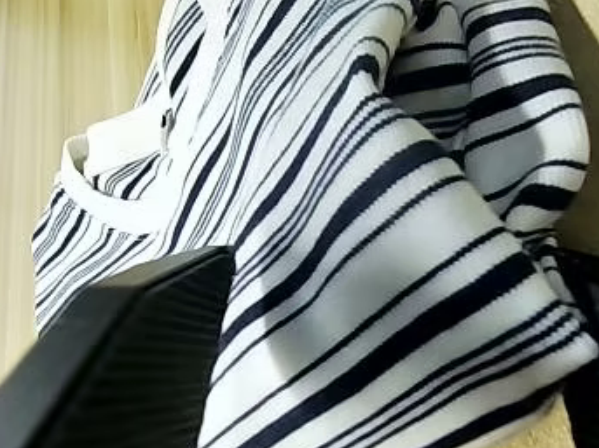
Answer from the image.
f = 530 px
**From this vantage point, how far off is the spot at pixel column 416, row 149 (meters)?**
It's roughly 0.082 m from the lens.

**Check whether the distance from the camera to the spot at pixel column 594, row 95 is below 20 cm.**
yes

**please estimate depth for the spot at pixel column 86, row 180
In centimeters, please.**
I'd estimate 27.7 cm.

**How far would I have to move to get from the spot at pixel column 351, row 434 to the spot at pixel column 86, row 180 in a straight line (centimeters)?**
Just about 22.1 cm.

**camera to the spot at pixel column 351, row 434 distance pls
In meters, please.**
The depth is 0.094 m.

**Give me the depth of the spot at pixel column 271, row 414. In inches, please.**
4.3 in from the camera.

